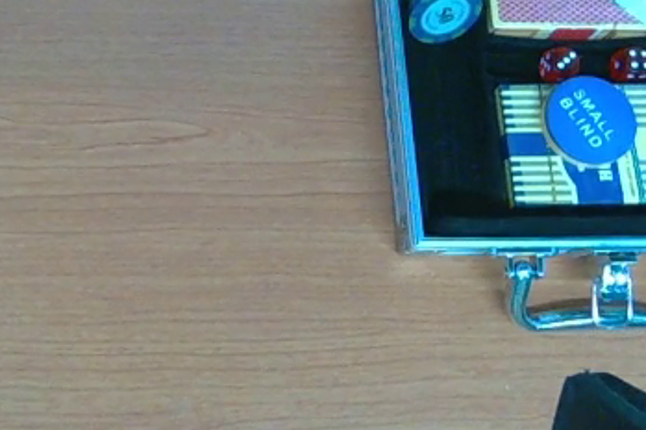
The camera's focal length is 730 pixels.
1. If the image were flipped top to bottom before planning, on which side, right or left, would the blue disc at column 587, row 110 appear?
right
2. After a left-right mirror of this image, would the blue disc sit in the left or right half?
left
